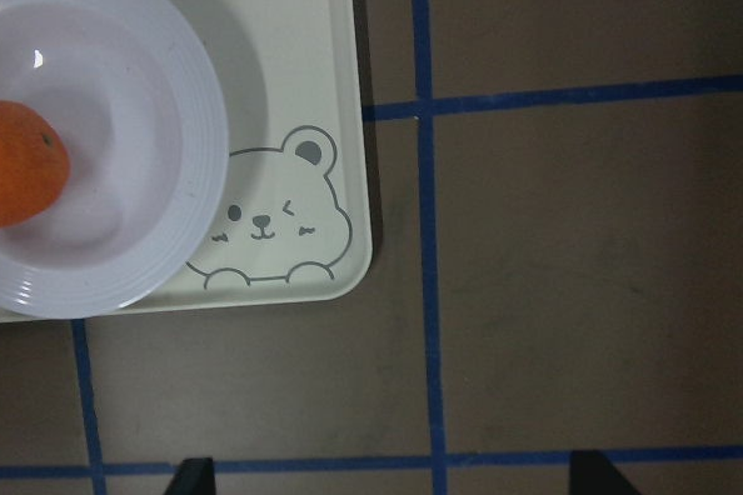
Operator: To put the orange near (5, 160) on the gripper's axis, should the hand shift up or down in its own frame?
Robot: Up
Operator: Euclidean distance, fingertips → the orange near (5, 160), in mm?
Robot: 279 mm
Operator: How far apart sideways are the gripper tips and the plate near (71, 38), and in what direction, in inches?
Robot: Left: 7.1 in
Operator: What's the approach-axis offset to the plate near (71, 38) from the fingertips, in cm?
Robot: 21.7 cm
